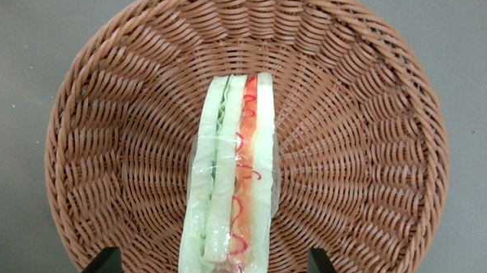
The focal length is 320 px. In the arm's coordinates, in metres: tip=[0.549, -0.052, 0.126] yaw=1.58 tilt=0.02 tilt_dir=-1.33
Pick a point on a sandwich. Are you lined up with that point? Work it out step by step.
Sandwich: pixel (230, 188)
Going straight down, the gripper lands at: (216, 252)
Offset right in the picture ~ 0.006 m
Offset up in the picture ~ 0.027 m
Picture right, in the arm's axes = (cos(yaw), sin(yaw)) = (cos(1.58), sin(1.58)) = (-0.009, 1.000)
Picture up, in the arm's axes = (-sin(yaw), cos(yaw)) = (-1.000, -0.009)
Move = offset right * picture right + offset up * picture up = 0.006 * (-0.009, 1.000) + 0.027 * (-1.000, -0.009) = (-0.027, 0.006) m
New position = tip + move = (0.549, -0.052) + (-0.027, 0.006) = (0.522, -0.046) m
Length of the move = sqrt((-0.027)**2 + 0.006**2) = 0.028 m
Lined up (within 0.02 m)? 0.028 >= 0.02, so no
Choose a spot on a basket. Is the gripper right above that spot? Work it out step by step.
Basket: pixel (360, 131)
Going straight down, the gripper lands at: (216, 252)
Offset right in the picture ~ 0.110 m
Offset up in the picture ~ 0.050 m
Picture right, in the arm's axes = (cos(yaw), sin(yaw)) = (cos(1.58), sin(1.58)) = (-0.009, 1.000)
Picture up, in the arm's axes = (-sin(yaw), cos(yaw)) = (-1.000, -0.009)
Move = offset right * picture right + offset up * picture up = 0.110 * (-0.009, 1.000) + 0.050 * (-1.000, -0.009) = (-0.051, 0.110) m
New position = tip + move = (0.549, -0.052) + (-0.051, 0.110) = (0.498, 0.058) m
Length of the move = sqrt((-0.051)**2 + 0.110**2) = 0.121 m
Lined up (within 0.02 m)? 0.121 >= 0.02, so no
